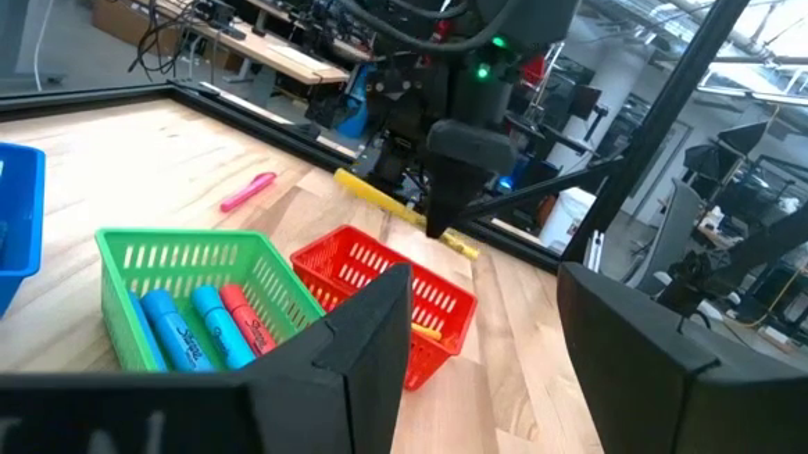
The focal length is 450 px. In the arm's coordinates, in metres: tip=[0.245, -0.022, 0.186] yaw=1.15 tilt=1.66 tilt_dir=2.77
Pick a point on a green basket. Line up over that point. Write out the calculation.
Green basket: pixel (210, 251)
Going straight down, the gripper lands: below the image
Offset right in the image ≈ -0.133 m
Offset up in the image ≈ 0.212 m
Image right, in the arm's axes = (cos(yaw), sin(yaw)) = (cos(1.15), sin(1.15)) = (0.408, 0.913)
Image up, in the arm's axes = (-sin(yaw), cos(yaw)) = (-0.913, 0.408)
Move = offset right * image right + offset up * image up = -0.133 * (0.408, 0.913) + 0.212 * (-0.913, 0.408) = (-0.248, -0.035) m
Target = tip + move = (0.245, -0.022) + (-0.248, -0.035) = (-0.003, -0.057) m
Length of the move = sqrt((-0.248)^2 + (-0.035)^2) = 0.250 m
Already lined up (within 0.02 m)? 0.250 >= 0.02, so no
